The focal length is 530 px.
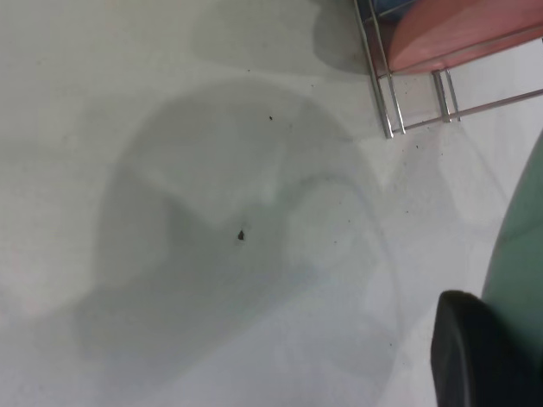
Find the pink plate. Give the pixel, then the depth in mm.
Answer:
[461,33], 252 mm

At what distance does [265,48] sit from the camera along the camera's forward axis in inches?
10.56

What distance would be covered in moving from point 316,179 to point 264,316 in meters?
0.080

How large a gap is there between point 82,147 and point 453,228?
0.275 metres

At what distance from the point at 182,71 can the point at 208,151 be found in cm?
3.6

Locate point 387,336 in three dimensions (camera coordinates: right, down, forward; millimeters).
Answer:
(69, 79, 314)

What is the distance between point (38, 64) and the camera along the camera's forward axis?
7.45 inches

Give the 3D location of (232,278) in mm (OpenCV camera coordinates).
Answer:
(-18, 34, 239)

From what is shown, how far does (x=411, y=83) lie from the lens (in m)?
0.361

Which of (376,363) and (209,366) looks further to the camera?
(376,363)

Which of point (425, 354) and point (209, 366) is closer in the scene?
point (209, 366)

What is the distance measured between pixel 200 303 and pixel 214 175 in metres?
0.057

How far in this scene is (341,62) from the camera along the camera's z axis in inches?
12.22

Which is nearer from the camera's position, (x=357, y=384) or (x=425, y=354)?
(x=357, y=384)

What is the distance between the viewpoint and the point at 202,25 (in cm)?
24.2

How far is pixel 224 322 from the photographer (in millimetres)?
233

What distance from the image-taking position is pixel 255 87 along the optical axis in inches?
10.27

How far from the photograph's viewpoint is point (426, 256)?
1.158 feet
